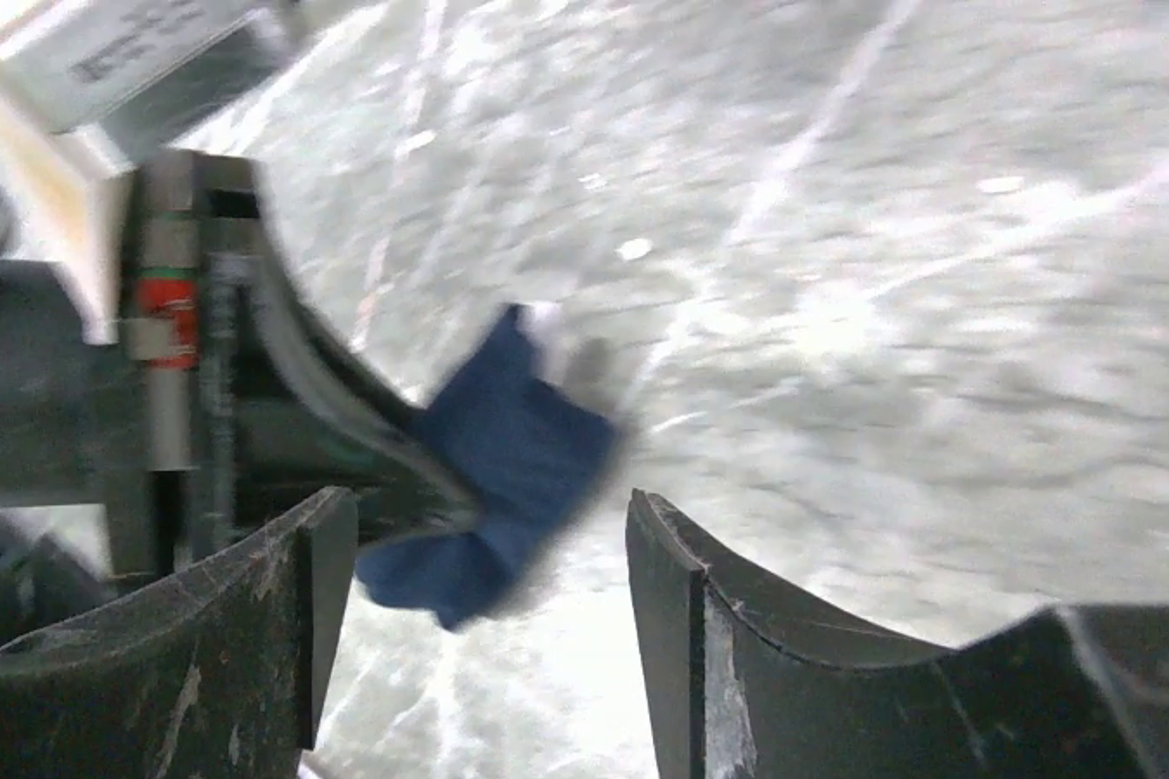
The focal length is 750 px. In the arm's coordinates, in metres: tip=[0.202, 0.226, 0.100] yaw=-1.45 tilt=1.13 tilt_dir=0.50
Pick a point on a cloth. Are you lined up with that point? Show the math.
Cloth: at (520, 440)
Spot straight below the gripper: (692, 507)
Offset right in the picture ≈ -0.041 m
Offset up in the picture ≈ 0.020 m
Picture right, in the arm's axes = (cos(yaw), sin(yaw)) = (cos(-1.45), sin(-1.45)) = (0.121, -0.993)
Picture up, in the arm's axes = (-sin(yaw), cos(yaw)) = (0.993, 0.121)
Move = offset right × picture right + offset up × picture up = -0.041 × (0.121, -0.993) + 0.020 × (0.993, 0.121) = (0.015, 0.043) m
New position = tip + move = (0.202, 0.226) + (0.015, 0.043) = (0.217, 0.269) m
Length of the move = √(0.015² + 0.043²) = 0.046 m
Lined up (within 0.02 m)? 0.046 ≥ 0.02, so no
